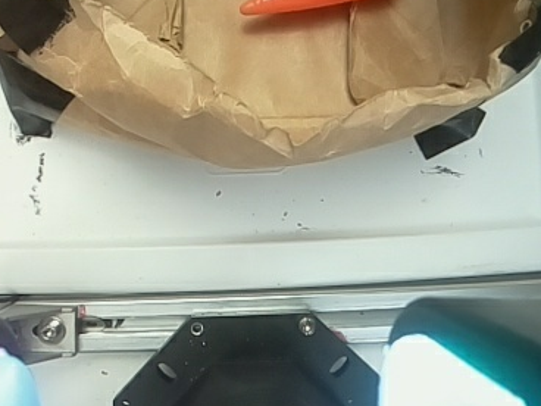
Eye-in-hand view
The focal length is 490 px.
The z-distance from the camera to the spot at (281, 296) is 285 mm.
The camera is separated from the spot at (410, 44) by 295 mm.
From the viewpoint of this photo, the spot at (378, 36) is 293 mm away.
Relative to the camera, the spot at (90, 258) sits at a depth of 269 mm.
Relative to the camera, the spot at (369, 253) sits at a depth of 291 mm.
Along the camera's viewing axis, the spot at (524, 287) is 306 mm out.
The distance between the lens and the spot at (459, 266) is 297 mm.
